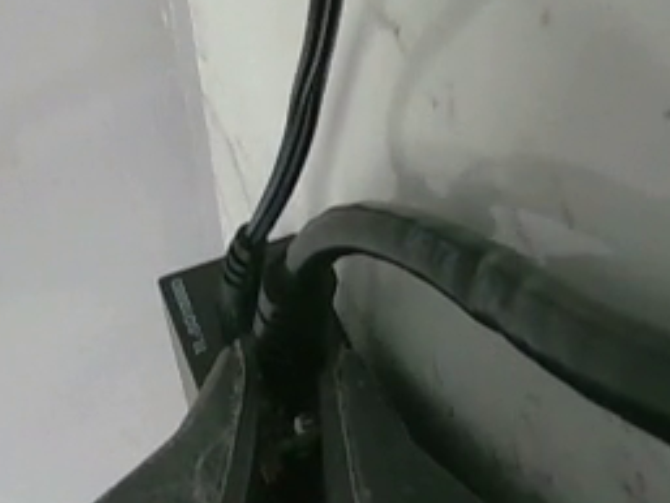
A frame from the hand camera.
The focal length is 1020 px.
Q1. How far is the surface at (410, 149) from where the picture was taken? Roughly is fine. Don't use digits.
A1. one hundred six millimetres

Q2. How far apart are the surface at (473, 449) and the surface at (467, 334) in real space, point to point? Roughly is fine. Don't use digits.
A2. eighteen millimetres

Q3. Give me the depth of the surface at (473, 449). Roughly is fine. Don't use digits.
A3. one hundred seventeen millimetres

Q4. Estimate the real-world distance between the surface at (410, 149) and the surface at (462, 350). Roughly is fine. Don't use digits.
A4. twenty-two millimetres

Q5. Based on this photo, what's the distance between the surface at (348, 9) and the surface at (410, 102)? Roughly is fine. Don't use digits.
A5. sixteen millimetres

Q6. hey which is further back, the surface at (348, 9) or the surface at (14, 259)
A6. the surface at (14, 259)

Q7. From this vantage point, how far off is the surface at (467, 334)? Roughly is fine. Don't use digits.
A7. one hundred five millimetres

